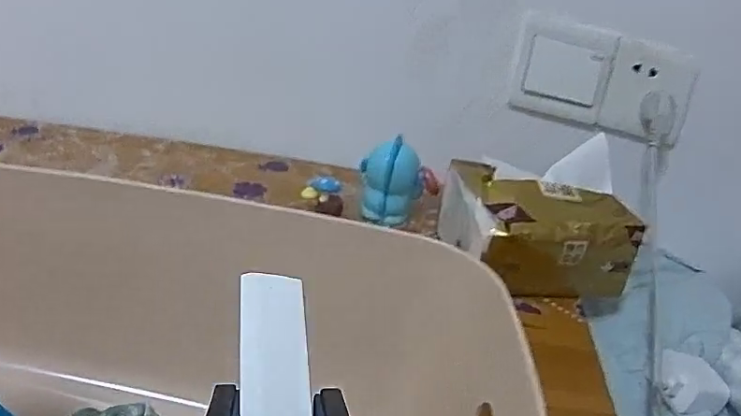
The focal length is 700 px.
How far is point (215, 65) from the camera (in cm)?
62.7
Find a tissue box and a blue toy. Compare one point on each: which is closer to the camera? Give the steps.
Tissue box: pixel (553, 239), depth: about 46.1 cm
Blue toy: pixel (391, 172), depth: about 53.7 cm
Compare the depths: 46.1 < 53.7
Answer: tissue box
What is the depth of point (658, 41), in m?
0.547
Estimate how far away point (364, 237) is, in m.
0.301
